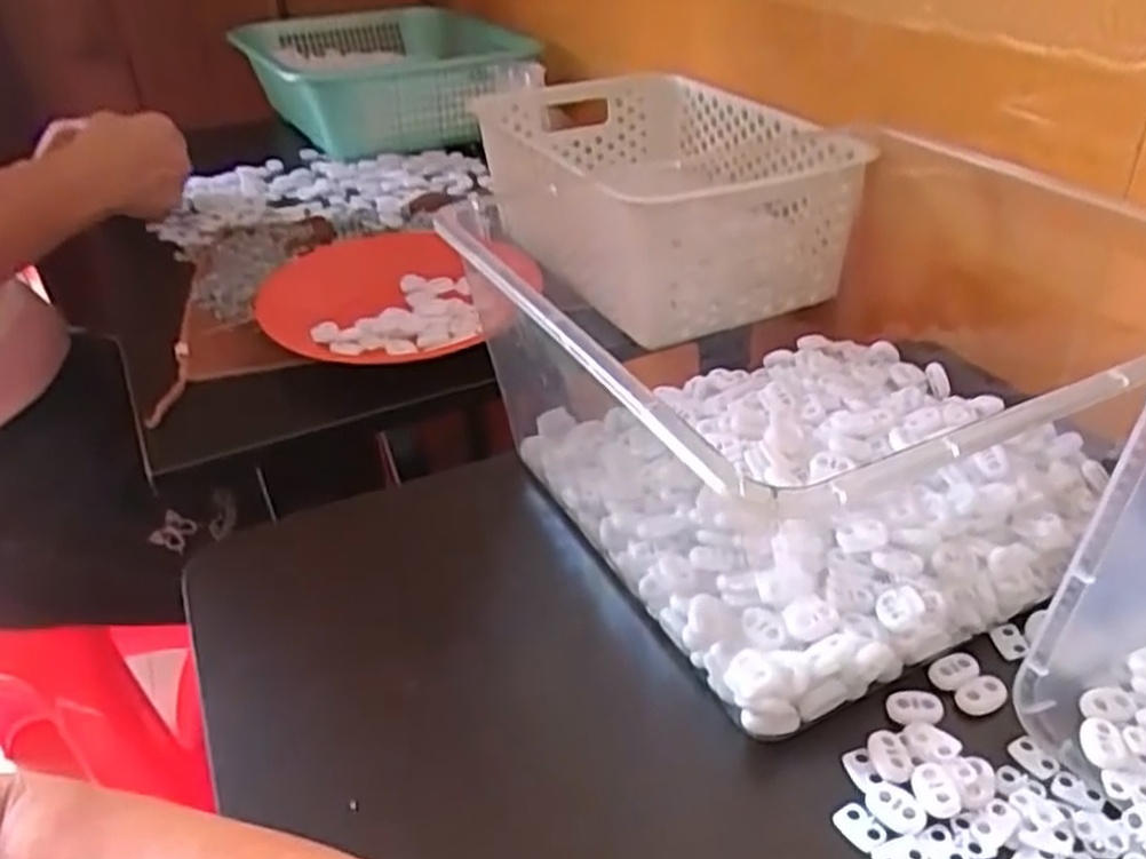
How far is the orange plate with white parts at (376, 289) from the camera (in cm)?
65.2
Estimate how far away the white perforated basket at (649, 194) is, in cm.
73.7
